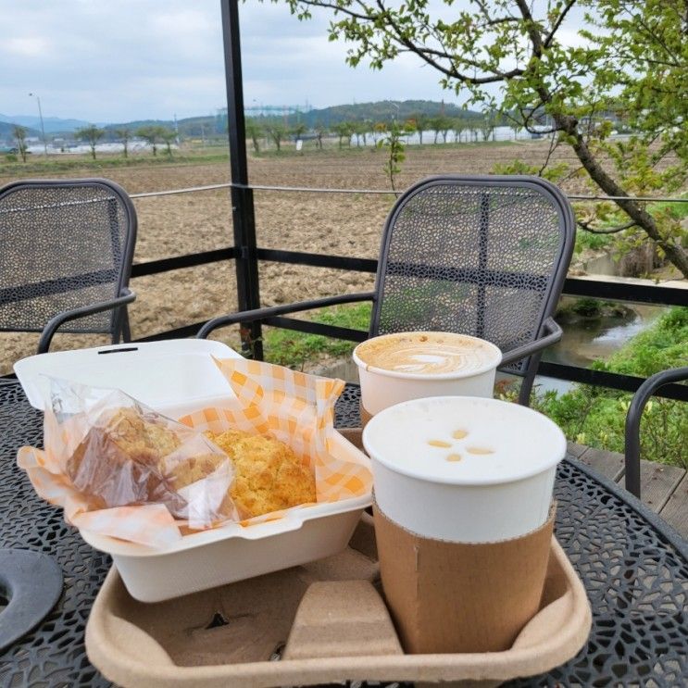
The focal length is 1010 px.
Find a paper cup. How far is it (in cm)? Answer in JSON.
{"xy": [463, 467], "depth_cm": 43.6}
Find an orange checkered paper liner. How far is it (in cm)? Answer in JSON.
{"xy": [247, 411], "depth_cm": 60.6}
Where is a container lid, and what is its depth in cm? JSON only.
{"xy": [134, 372], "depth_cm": 71.2}
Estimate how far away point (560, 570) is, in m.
0.503
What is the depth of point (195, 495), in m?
0.498
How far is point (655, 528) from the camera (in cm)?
60.0
